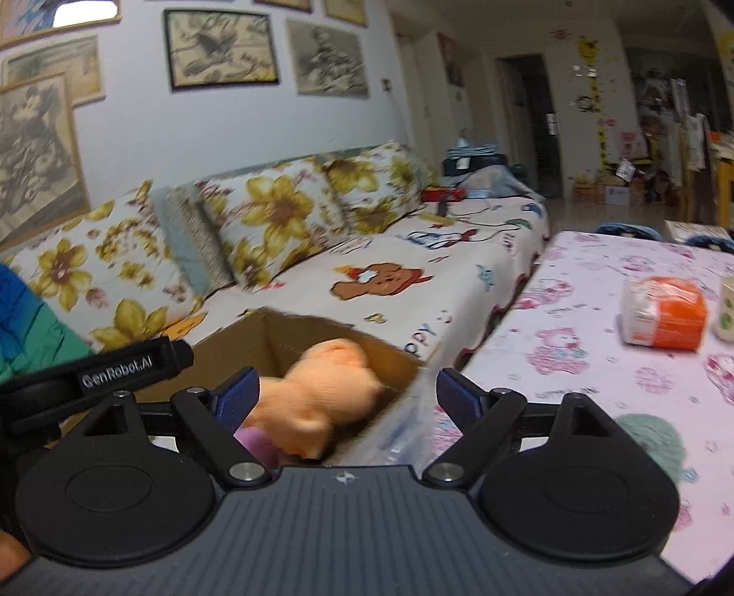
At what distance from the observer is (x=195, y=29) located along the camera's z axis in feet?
2.922

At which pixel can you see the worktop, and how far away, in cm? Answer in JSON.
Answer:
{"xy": [596, 321], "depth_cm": 39.2}

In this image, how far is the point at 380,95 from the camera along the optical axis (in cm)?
177.5

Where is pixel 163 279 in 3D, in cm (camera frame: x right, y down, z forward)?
(-45.5, -4.8, 74.2)

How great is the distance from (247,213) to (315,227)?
9.38 inches

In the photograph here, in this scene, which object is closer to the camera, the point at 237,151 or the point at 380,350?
the point at 380,350

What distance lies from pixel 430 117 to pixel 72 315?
9.175 ft

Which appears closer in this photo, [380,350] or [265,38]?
[380,350]

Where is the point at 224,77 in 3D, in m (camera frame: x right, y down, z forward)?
(-0.485, -0.861, 1.048)

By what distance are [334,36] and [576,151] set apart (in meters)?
2.806

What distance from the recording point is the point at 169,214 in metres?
0.849

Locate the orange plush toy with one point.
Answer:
(330, 390)

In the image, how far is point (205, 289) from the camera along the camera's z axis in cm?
90.7

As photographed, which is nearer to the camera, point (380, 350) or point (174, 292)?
point (380, 350)

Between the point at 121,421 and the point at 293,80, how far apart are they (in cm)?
161.2

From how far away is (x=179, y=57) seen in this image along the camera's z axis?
884mm

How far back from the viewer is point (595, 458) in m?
0.051

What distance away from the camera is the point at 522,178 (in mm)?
1601

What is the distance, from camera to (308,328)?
31.8cm
